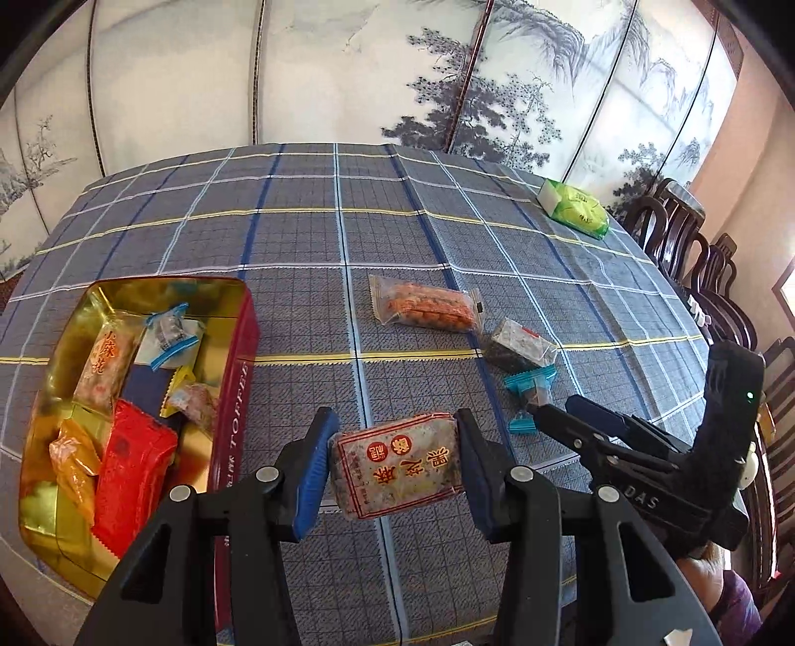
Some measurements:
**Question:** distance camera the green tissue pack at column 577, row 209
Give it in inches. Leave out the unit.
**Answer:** 18

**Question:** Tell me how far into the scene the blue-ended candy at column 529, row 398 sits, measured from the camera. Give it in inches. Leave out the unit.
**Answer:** 9

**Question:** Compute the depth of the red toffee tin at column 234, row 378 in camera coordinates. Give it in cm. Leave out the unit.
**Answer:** 17

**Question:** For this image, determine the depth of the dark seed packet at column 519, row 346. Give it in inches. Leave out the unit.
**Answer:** 9

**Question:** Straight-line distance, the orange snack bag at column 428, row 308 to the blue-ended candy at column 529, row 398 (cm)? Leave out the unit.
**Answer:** 11

